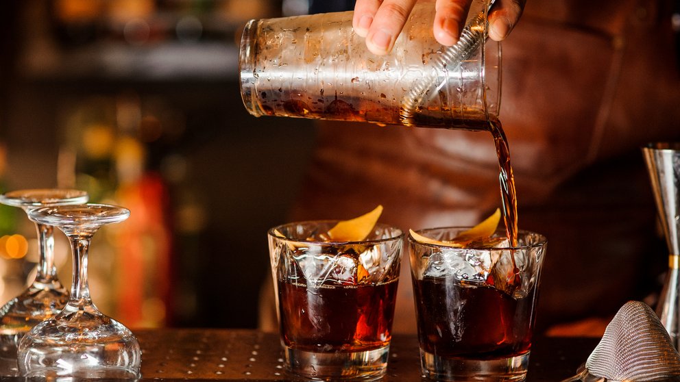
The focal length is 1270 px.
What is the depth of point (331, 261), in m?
0.791
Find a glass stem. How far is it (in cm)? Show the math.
Pixel: (80, 270)
Opposite edges: (79, 235), (80, 305)
Apparent size = sqrt((80 - 79)**2 + (305 - 235)**2) = 70 px
Physical size ~ 4.4 cm
Distance from the camera = focal length * physical size / apparent size = 1270 * 4.4 / 70 = 79.8 cm
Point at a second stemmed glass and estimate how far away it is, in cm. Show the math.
Pixel: (79, 316)
Opposite edges: (79, 205), (79, 376)
Apparent size = 376 - 205 = 171 px
Physical size ~ 10.6 cm
Distance from the camera = focal length * physical size / apparent size = 1270 * 10.6 / 171 = 78.7 cm
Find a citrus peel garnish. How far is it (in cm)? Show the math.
Pixel: (465, 235)
Opposite edges: (415, 240), (498, 225)
Apparent size = sqrt((498 - 415)**2 + (240 - 225)**2) = 84 px
Physical size ~ 5.6 cm
Distance from the camera = focal length * physical size / apparent size = 1270 * 5.6 / 84 = 84.7 cm
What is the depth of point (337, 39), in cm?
85.0
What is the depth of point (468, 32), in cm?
82.5
